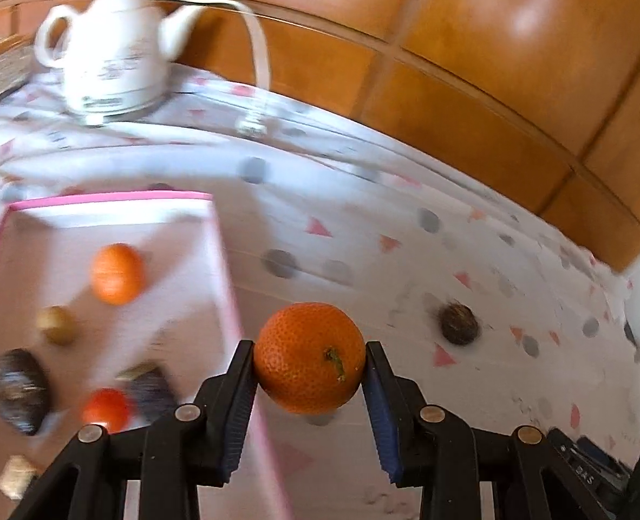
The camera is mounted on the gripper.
Quick one: how much further out is pixel (443, 313) than pixel (287, 333)?
1. 9.3 centimetres
2. 4.4 centimetres
3. 41.6 centimetres
4. 19.6 centimetres
=> 4. 19.6 centimetres
Quick one: how much further out is pixel (131, 187) than pixel (103, 216)?
1. 2.9 centimetres
2. 4.6 centimetres
=> 2. 4.6 centimetres
Quick one: how much further out is pixel (247, 251) than pixel (289, 346)?
1. 17.3 centimetres
2. 10.0 centimetres
3. 5.8 centimetres
4. 29.9 centimetres
=> 1. 17.3 centimetres
Calculate the distance from pixel (289, 346) to pixel (131, 187).
1. 18.2 centimetres
2. 26.5 centimetres
=> 2. 26.5 centimetres
depth from camera for pixel (519, 135)
1. 44.0 centimetres
2. 63.4 centimetres
=> 1. 44.0 centimetres
